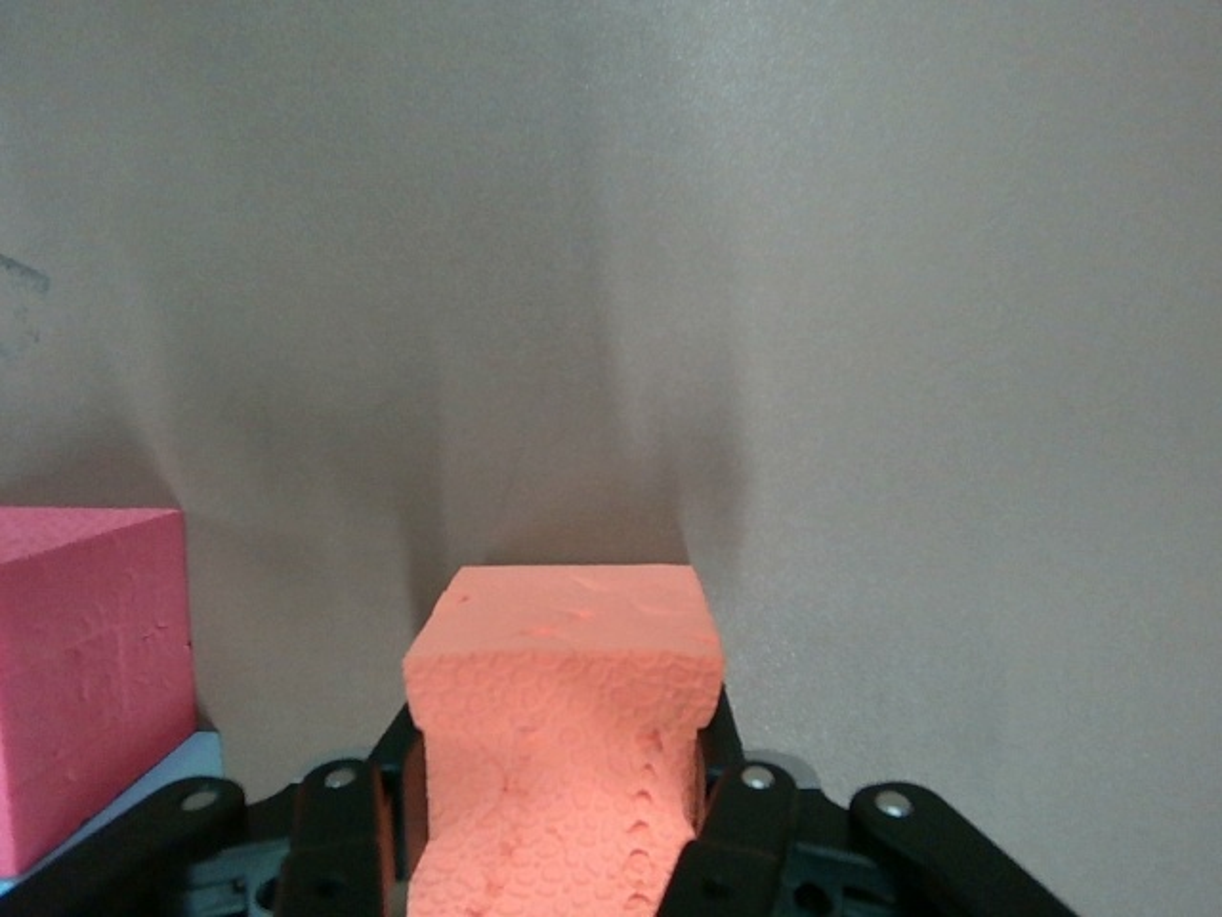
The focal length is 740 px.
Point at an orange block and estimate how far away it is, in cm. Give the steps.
Position in the image: (562, 728)
Endpoints: (424, 741), (699, 741)
Apparent span = 699 - 424 = 275 px
Real span ~ 5.0 cm
Depth = focal length * real span / apparent span = 740 * 5.0 / 275 = 13.5 cm
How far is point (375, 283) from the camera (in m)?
0.182
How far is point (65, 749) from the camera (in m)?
0.150
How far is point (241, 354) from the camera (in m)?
0.185
